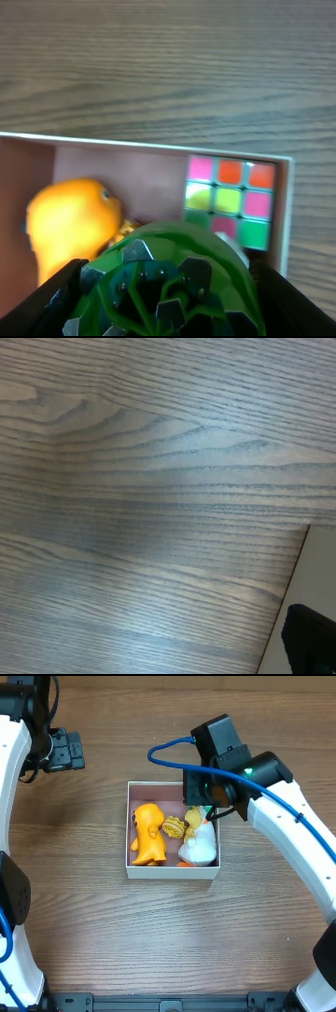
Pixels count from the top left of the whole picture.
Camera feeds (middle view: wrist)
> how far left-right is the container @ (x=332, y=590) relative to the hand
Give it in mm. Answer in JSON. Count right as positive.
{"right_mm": 138}
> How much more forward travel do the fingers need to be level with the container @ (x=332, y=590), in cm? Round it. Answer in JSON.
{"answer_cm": 9}
